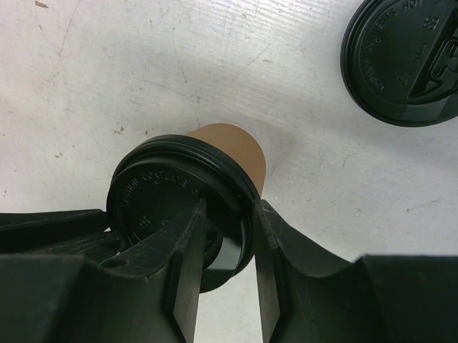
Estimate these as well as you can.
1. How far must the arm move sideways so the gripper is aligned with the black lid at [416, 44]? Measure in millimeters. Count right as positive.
105
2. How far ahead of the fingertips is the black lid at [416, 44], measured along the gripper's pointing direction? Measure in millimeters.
83
